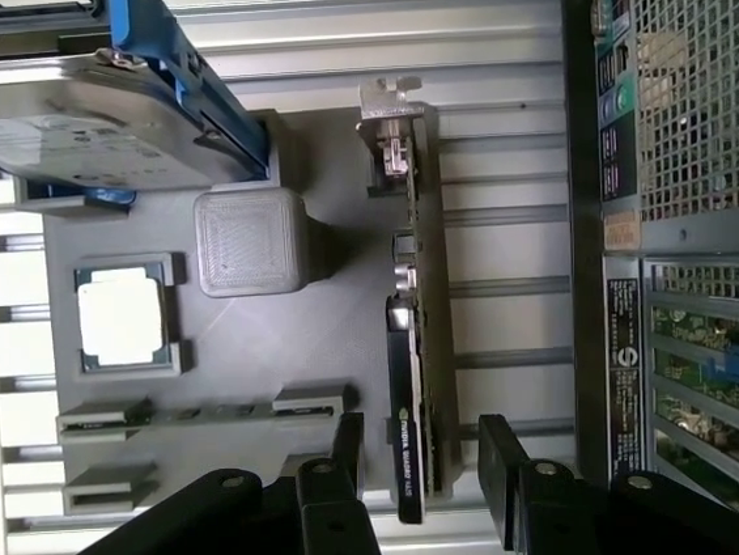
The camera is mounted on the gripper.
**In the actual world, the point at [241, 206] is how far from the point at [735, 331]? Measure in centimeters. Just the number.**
15.4

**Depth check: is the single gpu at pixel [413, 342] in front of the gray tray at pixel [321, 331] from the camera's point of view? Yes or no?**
Yes

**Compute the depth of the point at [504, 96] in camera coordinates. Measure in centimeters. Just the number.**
27.6

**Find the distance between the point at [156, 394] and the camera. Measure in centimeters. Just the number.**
28.3

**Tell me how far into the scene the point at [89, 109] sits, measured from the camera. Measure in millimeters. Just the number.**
155

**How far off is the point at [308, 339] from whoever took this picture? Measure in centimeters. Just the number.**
27.9

